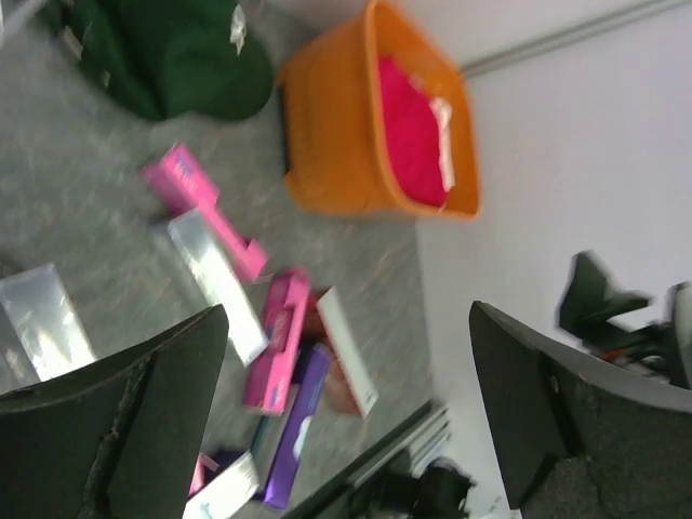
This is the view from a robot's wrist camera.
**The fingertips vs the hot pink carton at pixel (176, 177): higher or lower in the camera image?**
In the camera image, the fingertips appear lower than the hot pink carton at pixel (176, 177).

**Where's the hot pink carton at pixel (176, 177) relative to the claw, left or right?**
The answer is left.

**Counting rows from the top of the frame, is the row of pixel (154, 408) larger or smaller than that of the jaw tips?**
The row number is larger for pixel (154, 408).

